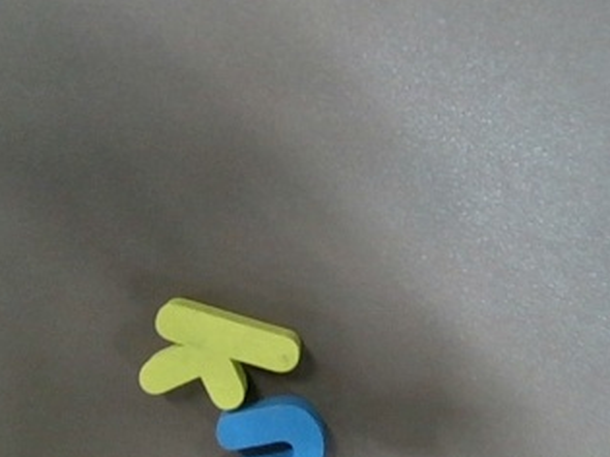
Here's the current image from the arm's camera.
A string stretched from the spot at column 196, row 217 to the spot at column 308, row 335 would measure 3.8 centimeters.
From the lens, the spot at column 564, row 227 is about 17.0 centimeters away.
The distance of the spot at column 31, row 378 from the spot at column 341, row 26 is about 11.0 centimeters.
